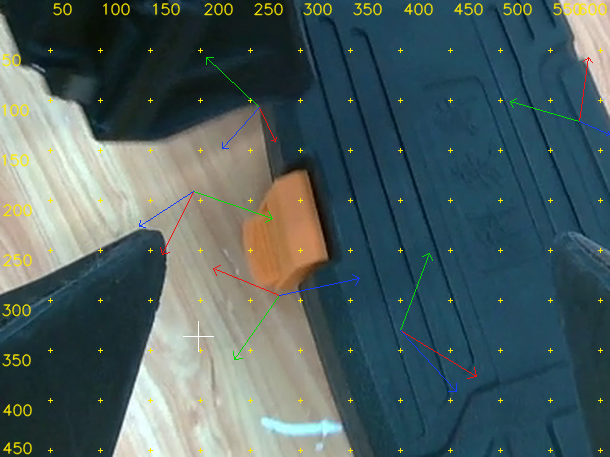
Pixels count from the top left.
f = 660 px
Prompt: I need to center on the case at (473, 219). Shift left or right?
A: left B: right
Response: B

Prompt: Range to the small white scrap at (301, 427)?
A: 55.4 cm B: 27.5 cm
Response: B

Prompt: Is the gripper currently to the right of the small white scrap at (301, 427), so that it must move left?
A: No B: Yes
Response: B

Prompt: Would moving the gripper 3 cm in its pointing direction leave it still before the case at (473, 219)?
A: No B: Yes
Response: B

